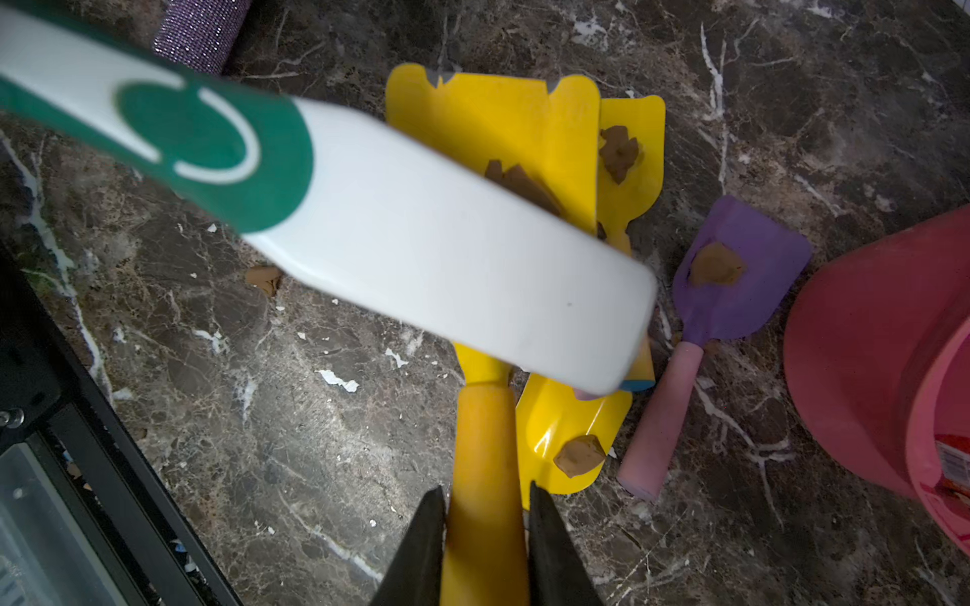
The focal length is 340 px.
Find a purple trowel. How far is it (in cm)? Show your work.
Location: (763, 268)
Edge pixels: (620, 482), (769, 218)
Apparent size = sqrt((769 - 620)^2 + (482 - 218)^2) = 303 px
Real size: about 20.0 cm
Distance = focal length * real size / apparent size = 340 * 20.0 / 303 = 22.4 cm
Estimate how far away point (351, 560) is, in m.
0.235
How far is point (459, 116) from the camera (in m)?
0.106
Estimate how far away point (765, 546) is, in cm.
23.5
